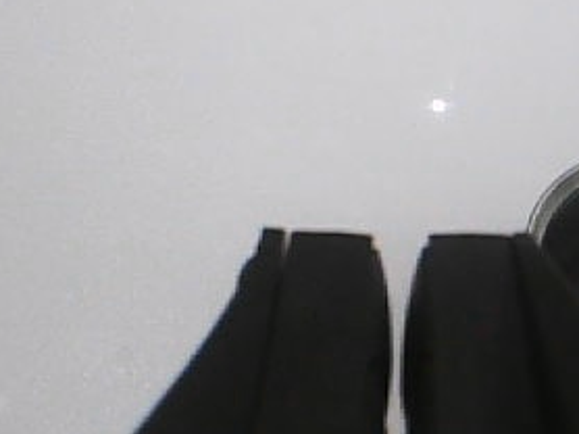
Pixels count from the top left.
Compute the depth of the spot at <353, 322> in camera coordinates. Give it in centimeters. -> around 9.7 cm
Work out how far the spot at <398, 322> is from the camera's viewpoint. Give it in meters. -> around 0.472 m
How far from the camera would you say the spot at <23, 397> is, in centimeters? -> around 45.5 cm
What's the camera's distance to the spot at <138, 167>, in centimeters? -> around 56.1 cm
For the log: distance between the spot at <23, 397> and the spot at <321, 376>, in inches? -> around 15.2 in
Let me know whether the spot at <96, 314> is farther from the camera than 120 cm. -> nope
